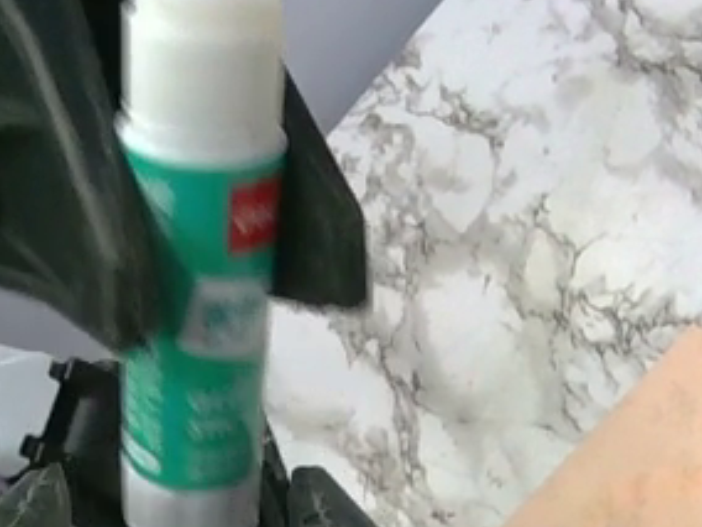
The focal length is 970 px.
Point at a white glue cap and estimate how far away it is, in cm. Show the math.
Pixel: (203, 18)
Endpoints: (124, 54), (283, 54)
Span in the image = 283 − 124 = 159 px
Actual span ≈ 1.7 cm
Distance from the camera = focal length × actual span ÷ span in the image = 970 × 1.7 ÷ 159 = 10.4 cm
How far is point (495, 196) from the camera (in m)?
0.561
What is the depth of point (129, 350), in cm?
12.5
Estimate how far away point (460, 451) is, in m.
0.490
